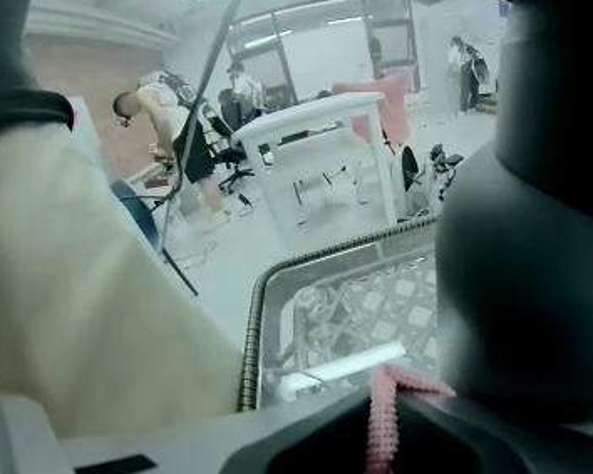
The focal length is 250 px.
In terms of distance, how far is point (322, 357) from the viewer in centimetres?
23.4

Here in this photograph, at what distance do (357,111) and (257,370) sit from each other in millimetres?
965

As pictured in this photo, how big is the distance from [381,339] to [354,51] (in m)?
5.642

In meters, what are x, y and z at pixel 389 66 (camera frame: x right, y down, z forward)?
(1.613, -3.482, 4.409)

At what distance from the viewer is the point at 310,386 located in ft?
0.698

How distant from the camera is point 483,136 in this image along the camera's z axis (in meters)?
2.429

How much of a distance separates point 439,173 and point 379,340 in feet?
3.915

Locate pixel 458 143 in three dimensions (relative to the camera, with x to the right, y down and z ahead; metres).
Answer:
(1.751, -1.135, 2.421)

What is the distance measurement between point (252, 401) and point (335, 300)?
138mm

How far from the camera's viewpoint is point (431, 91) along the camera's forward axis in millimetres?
4238

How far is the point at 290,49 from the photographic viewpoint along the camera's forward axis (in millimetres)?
4519

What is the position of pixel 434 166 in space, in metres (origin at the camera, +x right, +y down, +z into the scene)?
(0.706, -0.395, 1.193)

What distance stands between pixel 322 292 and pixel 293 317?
4.5 centimetres

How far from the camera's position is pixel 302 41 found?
4426mm

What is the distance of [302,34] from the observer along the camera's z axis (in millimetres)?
4358

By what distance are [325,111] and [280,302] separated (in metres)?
0.837

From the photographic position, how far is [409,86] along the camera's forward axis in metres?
4.541

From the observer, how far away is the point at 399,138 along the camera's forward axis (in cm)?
200.9
